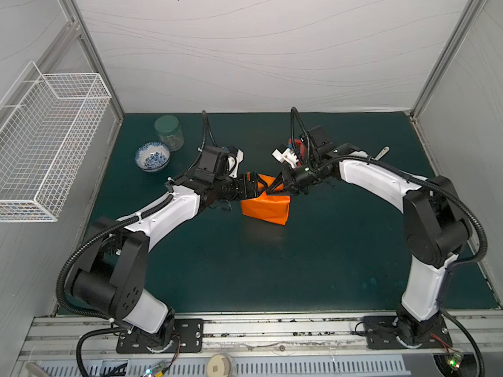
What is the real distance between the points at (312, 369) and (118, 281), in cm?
53.1
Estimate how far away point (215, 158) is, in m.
0.710
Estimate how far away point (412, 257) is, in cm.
55.2
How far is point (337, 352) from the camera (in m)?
0.733
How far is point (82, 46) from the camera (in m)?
1.003
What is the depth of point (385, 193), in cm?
58.6
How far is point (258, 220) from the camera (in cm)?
94.2
